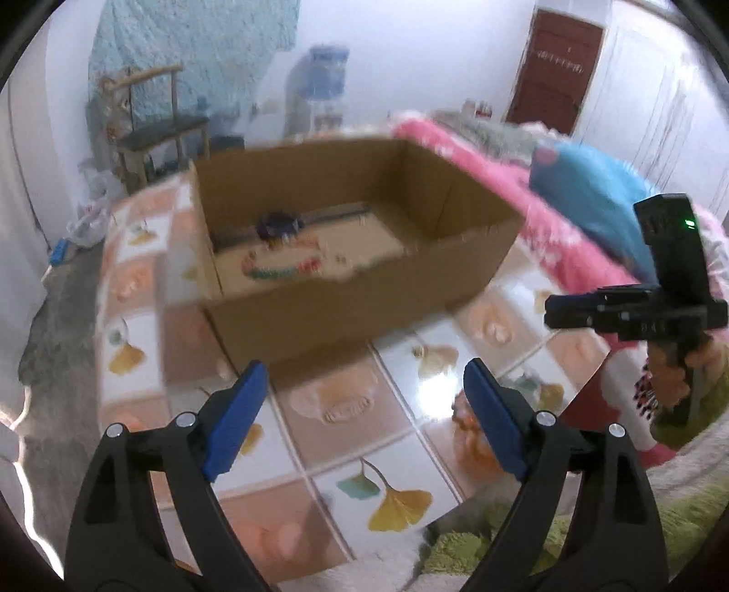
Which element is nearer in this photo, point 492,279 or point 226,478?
point 226,478

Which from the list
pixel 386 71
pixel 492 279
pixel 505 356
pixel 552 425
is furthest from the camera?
pixel 386 71

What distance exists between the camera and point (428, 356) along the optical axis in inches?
10.14

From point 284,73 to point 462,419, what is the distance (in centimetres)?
198.9

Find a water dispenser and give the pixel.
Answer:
[319,87]

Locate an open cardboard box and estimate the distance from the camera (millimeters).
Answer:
[365, 310], 210 millimeters

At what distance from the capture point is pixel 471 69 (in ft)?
6.011

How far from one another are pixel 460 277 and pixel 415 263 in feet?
0.284

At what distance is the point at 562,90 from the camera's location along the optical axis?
1.678m

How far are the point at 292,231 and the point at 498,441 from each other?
12.44 inches

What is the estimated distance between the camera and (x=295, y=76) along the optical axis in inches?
55.04

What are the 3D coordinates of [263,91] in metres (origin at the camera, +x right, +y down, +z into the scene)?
(-0.665, -1.282, 1.382)

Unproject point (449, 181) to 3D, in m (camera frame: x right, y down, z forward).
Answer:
(0.105, -0.139, 0.329)

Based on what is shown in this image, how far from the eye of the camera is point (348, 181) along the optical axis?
0.373 meters

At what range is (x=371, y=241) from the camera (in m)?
0.357

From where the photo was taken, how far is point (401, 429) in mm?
207

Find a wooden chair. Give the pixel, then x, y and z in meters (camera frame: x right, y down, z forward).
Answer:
(155, 132), at (-0.916, -0.686, 0.809)

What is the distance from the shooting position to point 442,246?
197mm

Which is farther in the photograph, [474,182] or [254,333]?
[474,182]

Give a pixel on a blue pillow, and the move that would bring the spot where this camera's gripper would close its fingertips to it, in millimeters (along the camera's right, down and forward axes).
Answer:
(588, 191), offset (473, -247, 304)

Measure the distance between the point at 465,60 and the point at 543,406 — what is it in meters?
2.718
